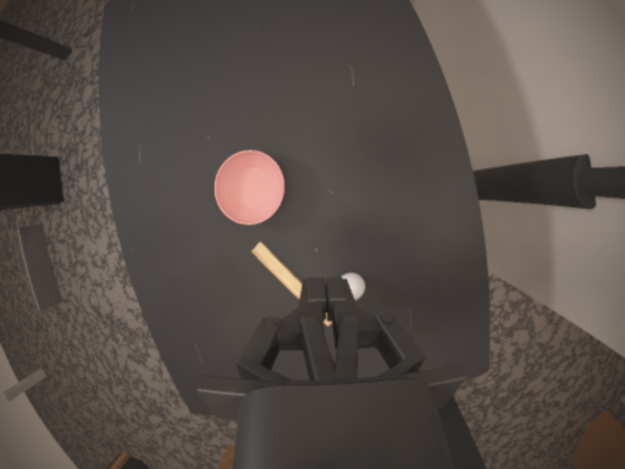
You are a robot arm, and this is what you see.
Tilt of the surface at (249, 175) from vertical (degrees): 89°
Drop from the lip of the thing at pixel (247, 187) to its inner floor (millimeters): 18mm
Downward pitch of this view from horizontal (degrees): 80°
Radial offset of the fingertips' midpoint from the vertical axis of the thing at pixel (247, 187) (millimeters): 121mm
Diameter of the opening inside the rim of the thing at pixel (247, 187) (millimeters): 89mm
